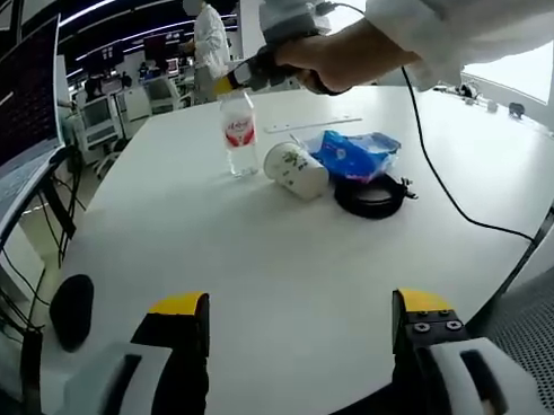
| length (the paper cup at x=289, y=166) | 0.100 m. |
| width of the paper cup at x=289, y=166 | 0.056 m. |
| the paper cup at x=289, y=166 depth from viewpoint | 0.335 m. |
